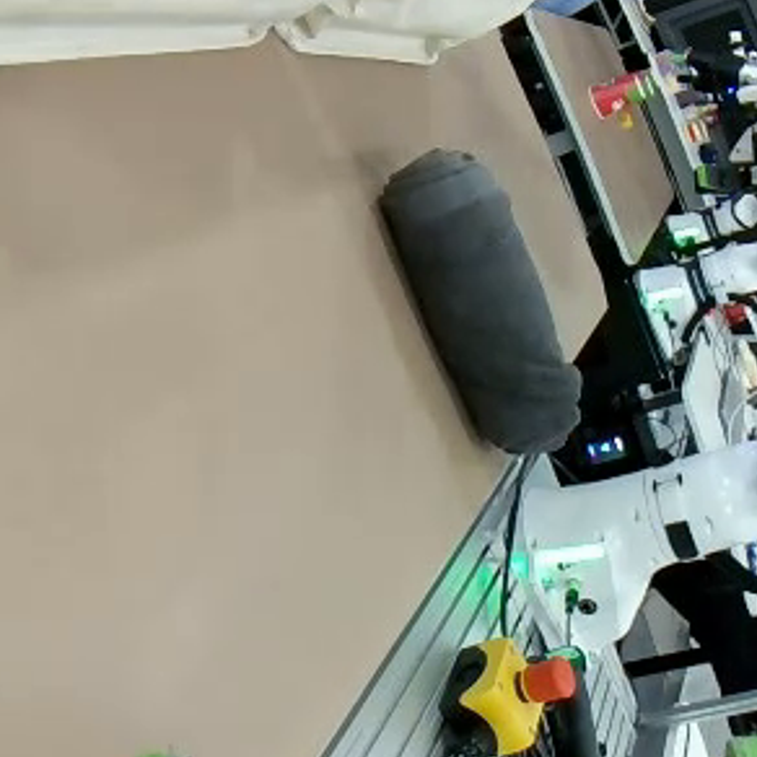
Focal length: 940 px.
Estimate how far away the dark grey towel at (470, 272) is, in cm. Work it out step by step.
Actual span ≈ 21.2 cm
Edge pixels: (425, 156), (542, 452)
Apparent span = √((542 - 425)² + (452 - 156)²) = 318 px
Distance = focal length × actual span / apparent span = 940 × 21.2 / 318 = 62.7 cm
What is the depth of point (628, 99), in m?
2.37
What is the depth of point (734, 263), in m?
1.99
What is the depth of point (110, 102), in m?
0.37
